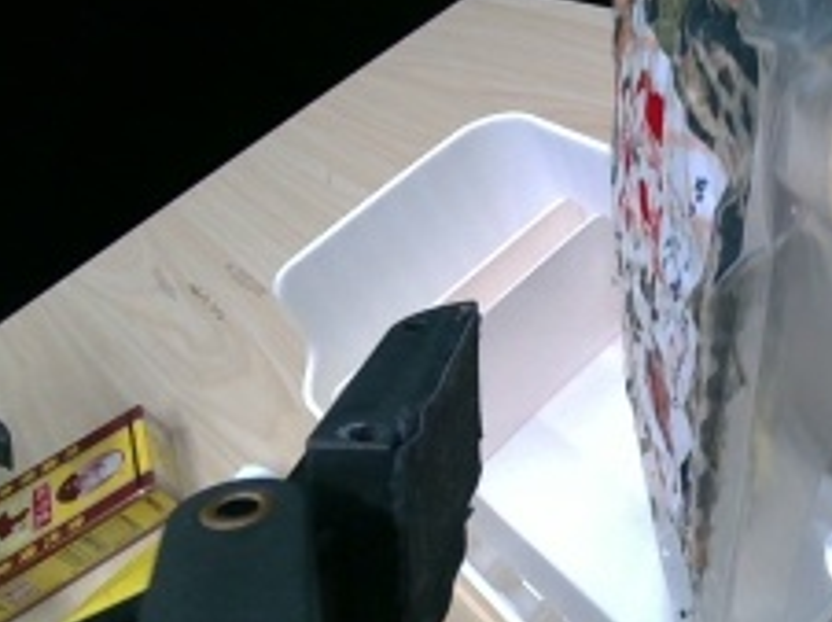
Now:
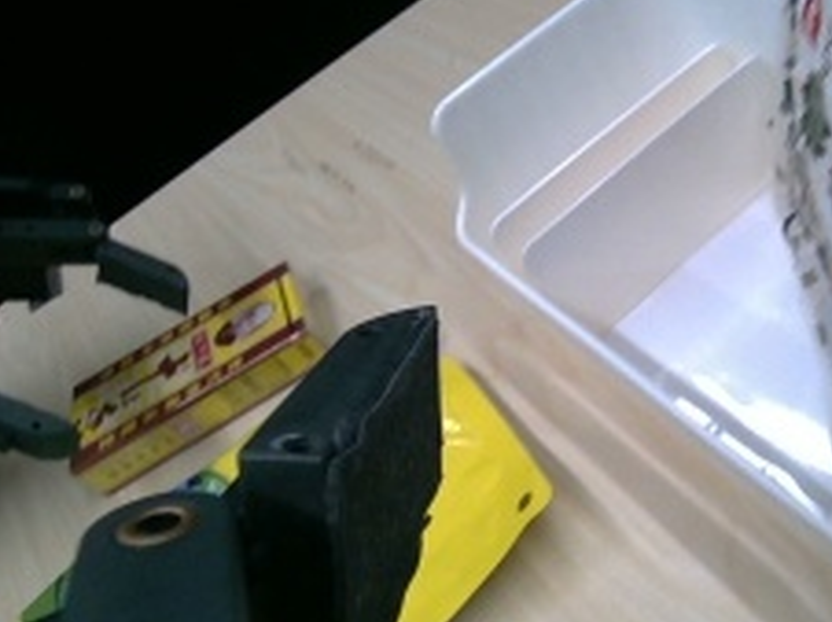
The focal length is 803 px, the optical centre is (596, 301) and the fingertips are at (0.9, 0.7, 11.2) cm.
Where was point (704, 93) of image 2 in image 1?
[561, 242]
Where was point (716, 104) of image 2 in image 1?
[570, 254]
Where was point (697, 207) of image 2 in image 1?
[549, 359]
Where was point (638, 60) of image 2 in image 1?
[495, 210]
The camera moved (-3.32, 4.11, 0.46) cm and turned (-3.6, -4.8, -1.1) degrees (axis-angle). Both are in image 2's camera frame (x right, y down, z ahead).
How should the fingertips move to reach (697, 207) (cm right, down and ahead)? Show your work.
In image 1: (549, 359)
Lens distortion: small
Without the rotation = (549, 359) rotated by (3.6, 4.8, 1.1) degrees = (616, 308)
Parallax in y = 308 − 207 = 101 px
Pixels from centre = 308 − 301 = 7 px
Depth = (focal length × move down − pixels from centre × move ahead) / parallax = (803 × 4.11 − 7 × 0.46) / 101 = (3300.33 − 3.22) / 101 = 3297.11 / 101 = 32.6 cm
Right of the camera = (x − centre x) × depth / focal length = (697 − 596) × 32.6 / 803 = 4.1 cm
Down from the camera = (y − centre y) × depth / focal length = (207 − 301) × 32.6 / 803 = -3.8 cm
Offset = (right, down, depth) − fingertips = (4.1, -3.8, 32.6) − (0.9, 0.7, 11.2) = (3.2, -4.5, 21.4) cm
Between the fingers? no
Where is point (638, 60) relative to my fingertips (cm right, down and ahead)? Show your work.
In image 1: (495, 210)
Lens distortion: small
Without the rotation = (495, 210) rotated by (3.6, 4.8, 1.1) degrees = (564, 158)
Parallax in y = 158 − 60 = 98 px
Pixels from centre = 158 − 301 = -143 px
Depth = (focal length × move down − pixels from centre × move ahead) / parallax = (803 × 4.11 − (-143) × 0.46) / 98 = (3300.33 − (-65.78)) / 98 = 3366.11 / 98 = 34.3 cm
Right of the camera = (x − centre x) × depth / focal length = (638 − 596) × 34.3 / 803 = 1.8 cm
Down from the camera = (y − centre y) × depth / focal length = (60 − 301) × 34.3 / 803 = -10.3 cm
Offset = (right, down, depth) − fingertips = (1.8, -10.3, 34.3) − (0.9, 0.7, 11.2) = (0.9, -11.0, 23.1) cm
Between the fingers? no
